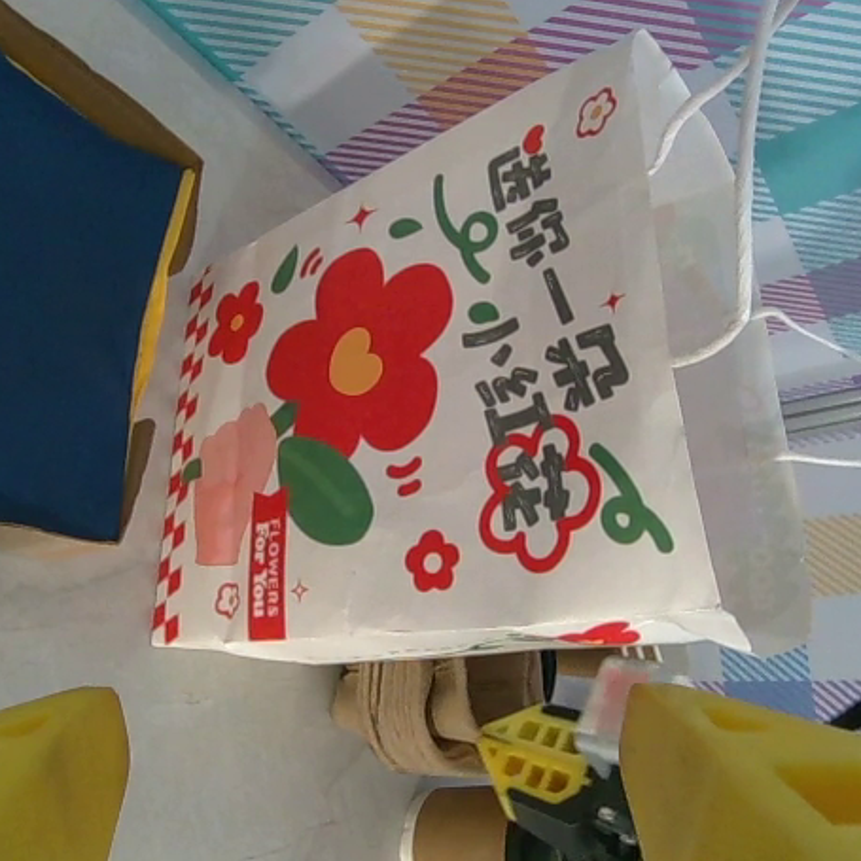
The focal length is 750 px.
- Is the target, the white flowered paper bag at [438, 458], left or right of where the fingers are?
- Right.
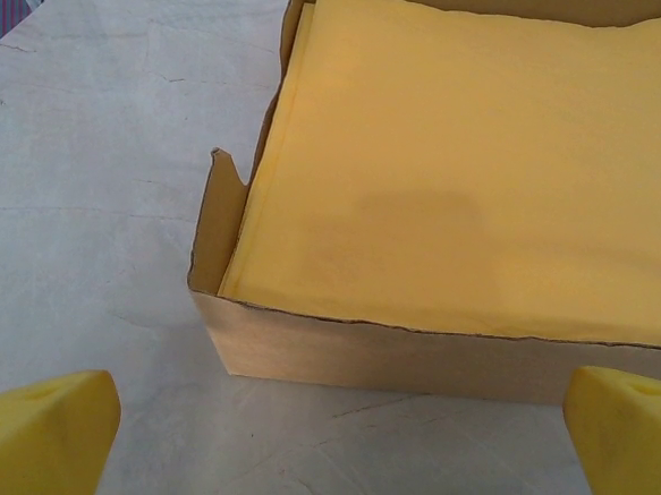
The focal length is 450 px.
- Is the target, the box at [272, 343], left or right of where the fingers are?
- Left.
